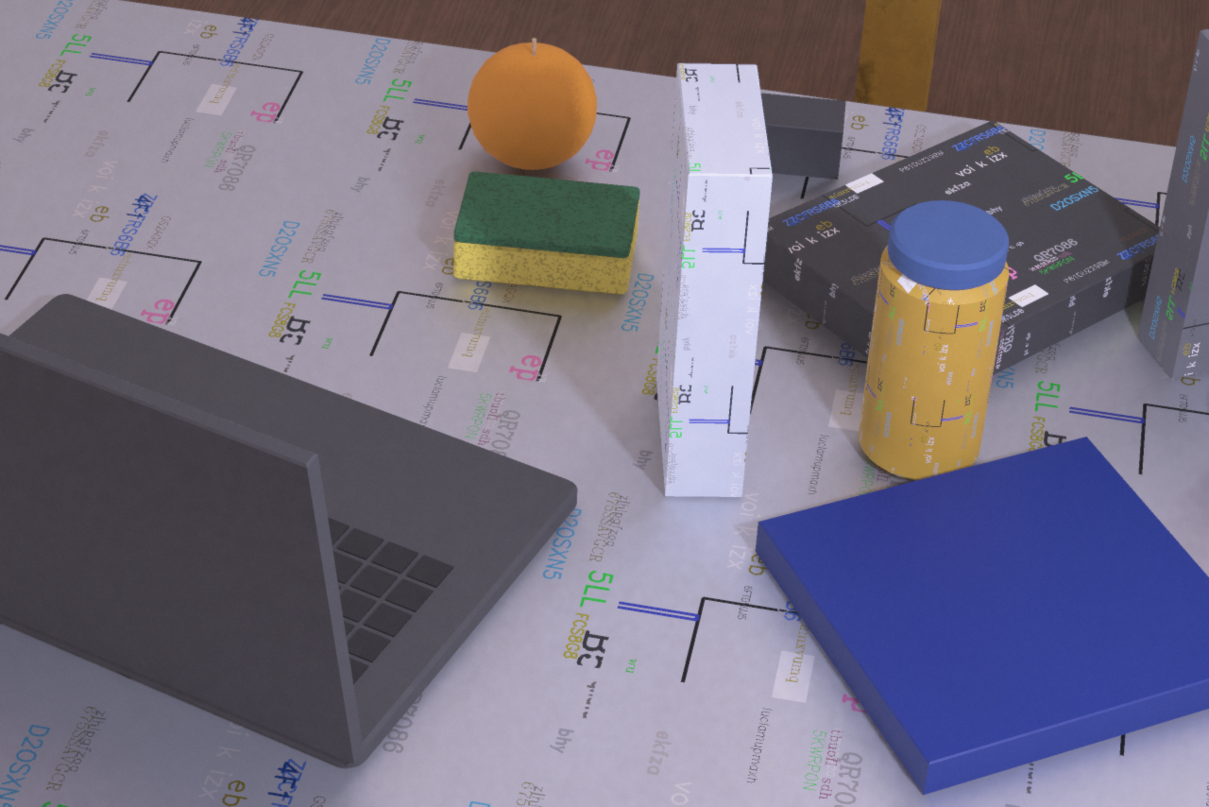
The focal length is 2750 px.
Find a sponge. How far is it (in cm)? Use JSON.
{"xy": [546, 232], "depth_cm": 146.5}
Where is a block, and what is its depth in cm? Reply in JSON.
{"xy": [804, 134], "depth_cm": 155.4}
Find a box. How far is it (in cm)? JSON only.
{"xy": [996, 171], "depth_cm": 152.9}
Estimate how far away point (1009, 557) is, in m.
1.293
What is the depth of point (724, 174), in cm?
123.0
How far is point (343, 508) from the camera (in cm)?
131.3
